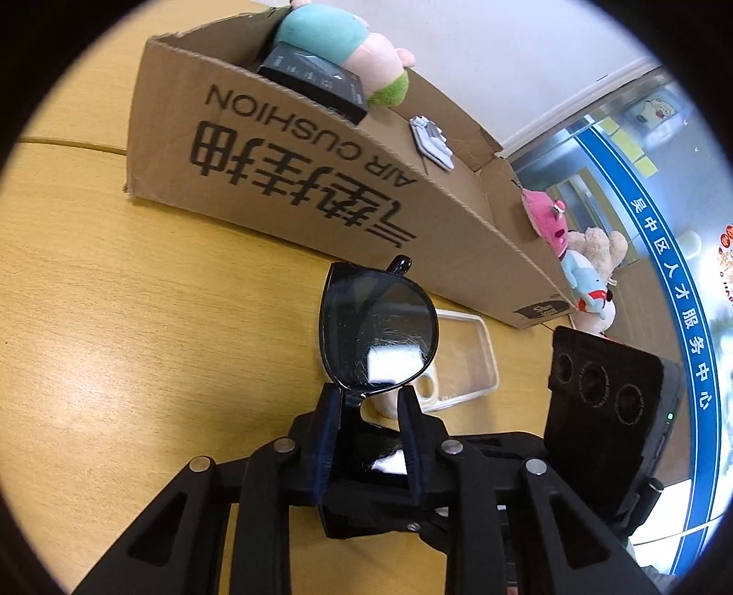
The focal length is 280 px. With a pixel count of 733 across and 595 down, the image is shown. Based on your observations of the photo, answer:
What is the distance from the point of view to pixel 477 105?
0.72 meters

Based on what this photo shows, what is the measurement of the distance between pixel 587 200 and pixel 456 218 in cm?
96.3

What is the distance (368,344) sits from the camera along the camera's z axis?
12.0 centimetres

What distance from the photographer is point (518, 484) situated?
2.51 inches

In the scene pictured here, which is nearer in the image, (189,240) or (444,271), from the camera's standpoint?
(189,240)

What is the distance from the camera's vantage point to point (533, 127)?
0.76 metres

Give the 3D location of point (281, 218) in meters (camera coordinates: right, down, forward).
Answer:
(-0.045, -0.052, 0.137)

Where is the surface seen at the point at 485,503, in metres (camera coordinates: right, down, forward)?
(0.029, 0.046, 0.053)

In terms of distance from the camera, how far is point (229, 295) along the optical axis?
131 millimetres

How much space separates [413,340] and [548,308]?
0.22 meters

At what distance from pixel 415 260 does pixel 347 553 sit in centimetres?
18.4

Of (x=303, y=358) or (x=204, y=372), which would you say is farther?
(x=303, y=358)

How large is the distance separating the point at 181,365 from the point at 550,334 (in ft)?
1.77

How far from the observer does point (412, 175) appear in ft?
0.37

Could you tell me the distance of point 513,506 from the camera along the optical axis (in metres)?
0.06

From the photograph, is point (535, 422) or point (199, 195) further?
point (535, 422)

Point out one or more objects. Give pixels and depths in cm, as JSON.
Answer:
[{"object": "cardboard box", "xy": [284, 151], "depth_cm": 9.7}, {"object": "black box", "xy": [316, 78], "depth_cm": 16.3}]

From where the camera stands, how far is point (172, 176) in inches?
3.84
